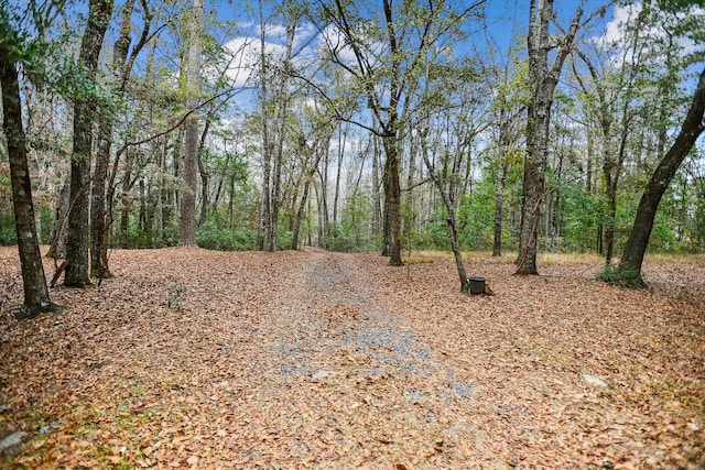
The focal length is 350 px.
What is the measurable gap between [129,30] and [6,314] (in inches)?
224

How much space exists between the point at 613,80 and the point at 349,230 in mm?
17232

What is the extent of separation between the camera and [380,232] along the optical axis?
24.7 metres

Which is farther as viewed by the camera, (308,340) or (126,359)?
(308,340)

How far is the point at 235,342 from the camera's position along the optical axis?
4.85m

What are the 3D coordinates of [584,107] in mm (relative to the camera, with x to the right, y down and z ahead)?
(7571, -4172, 11375)

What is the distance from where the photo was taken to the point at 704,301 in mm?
6730

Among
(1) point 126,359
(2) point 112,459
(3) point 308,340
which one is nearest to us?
(2) point 112,459

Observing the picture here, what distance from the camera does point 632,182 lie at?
1141 centimetres

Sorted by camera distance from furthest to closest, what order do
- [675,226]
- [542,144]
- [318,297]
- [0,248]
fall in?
[675,226], [0,248], [542,144], [318,297]

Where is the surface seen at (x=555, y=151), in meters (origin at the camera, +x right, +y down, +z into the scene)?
(8.87, -3.66, 15.21)

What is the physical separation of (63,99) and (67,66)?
2.21 feet

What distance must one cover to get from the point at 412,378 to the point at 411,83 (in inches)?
270

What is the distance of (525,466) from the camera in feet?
8.48

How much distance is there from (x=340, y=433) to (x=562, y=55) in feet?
33.9

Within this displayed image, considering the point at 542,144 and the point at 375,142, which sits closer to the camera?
the point at 542,144

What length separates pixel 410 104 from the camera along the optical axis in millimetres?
8594

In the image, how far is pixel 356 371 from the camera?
403 cm

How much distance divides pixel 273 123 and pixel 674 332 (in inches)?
580

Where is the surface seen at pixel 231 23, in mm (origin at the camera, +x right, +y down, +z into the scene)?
(-3508, -6151, 10133)

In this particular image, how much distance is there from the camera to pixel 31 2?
10.7 feet

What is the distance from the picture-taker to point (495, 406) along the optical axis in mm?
3352
